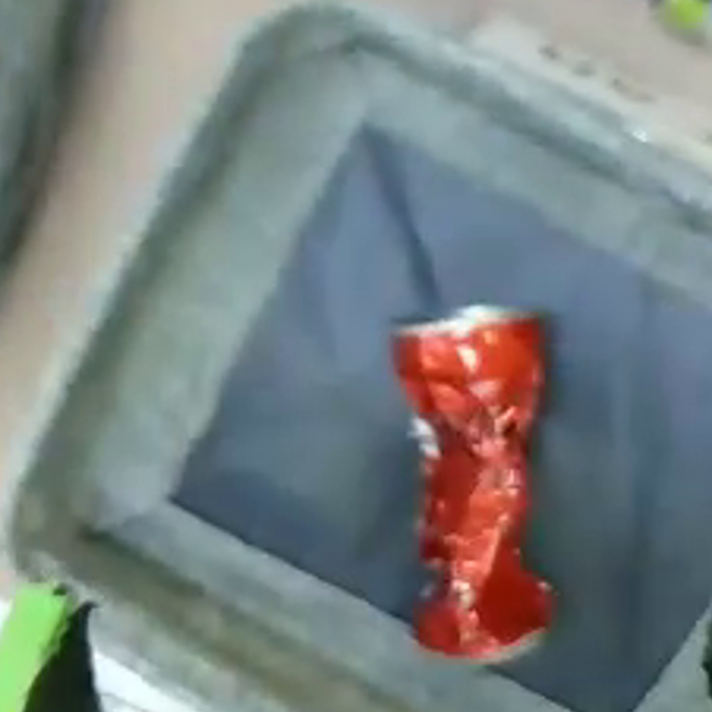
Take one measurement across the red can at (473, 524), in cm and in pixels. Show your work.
Physical span ≈ 12.1 cm
Opposite edges: (467, 310), (477, 659)
Span in the image = √((477 − 467)² + (659 − 310)²) = 349 px
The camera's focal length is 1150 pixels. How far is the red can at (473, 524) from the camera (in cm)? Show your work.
Depth = focal length × physical span / span in the image = 1150 × 12.1 / 349 = 39.9 cm
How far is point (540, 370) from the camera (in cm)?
37.9
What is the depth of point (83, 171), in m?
0.427
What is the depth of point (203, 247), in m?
0.412
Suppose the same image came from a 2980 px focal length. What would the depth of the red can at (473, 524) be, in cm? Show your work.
Depth = focal length × physical span / span in the image = 2980 × 12.1 / 349 = 103.3 cm
